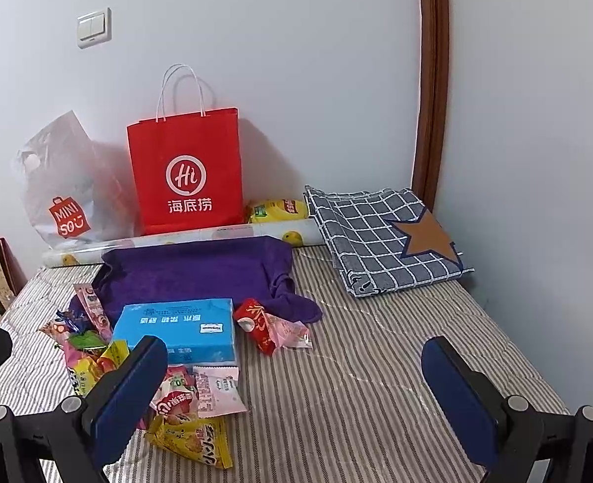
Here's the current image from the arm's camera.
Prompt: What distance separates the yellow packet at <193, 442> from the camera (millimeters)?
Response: 225 mm.

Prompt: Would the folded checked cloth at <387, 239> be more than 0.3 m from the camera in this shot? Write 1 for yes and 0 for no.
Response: 1

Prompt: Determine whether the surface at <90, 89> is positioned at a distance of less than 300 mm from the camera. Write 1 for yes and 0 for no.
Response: 0

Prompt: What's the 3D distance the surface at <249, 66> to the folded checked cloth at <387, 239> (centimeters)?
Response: 46.9 cm.

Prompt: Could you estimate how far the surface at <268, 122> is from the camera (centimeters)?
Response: 65.0 cm.

